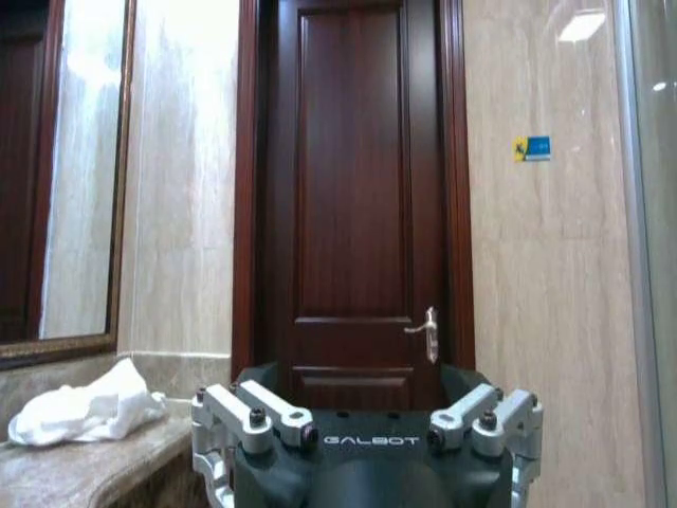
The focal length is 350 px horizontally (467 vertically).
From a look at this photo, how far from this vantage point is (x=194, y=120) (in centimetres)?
125.0

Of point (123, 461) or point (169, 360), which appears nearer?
point (123, 461)

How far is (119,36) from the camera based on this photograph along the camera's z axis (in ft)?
4.12

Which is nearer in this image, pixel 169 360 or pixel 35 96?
pixel 169 360

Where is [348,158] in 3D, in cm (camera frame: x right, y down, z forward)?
(2.2, -28.0, 127.0)

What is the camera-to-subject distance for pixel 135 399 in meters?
0.84

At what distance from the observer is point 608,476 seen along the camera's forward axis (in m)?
1.07

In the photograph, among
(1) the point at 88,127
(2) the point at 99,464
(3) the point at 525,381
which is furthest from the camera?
(1) the point at 88,127

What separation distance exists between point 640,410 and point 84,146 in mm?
1990

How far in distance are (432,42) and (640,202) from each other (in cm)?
79.9

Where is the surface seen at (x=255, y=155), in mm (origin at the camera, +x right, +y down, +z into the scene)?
(-303, -272, 1194)

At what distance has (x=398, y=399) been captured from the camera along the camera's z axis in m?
1.19

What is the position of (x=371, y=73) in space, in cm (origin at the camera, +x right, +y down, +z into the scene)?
(11.1, -52.5, 129.0)

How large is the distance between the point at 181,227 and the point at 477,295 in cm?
103.2

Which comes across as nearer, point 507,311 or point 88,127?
point 507,311

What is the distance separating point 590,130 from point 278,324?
118.8 centimetres

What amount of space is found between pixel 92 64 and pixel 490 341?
1.61m

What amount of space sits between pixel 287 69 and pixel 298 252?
537 millimetres

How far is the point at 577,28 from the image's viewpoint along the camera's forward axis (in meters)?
1.18

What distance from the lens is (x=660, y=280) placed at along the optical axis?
1019mm

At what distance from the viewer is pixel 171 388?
1.14 metres

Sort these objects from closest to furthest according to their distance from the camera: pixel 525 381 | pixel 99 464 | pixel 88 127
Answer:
pixel 99 464 < pixel 525 381 < pixel 88 127

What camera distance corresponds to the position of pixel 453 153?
44.93 inches
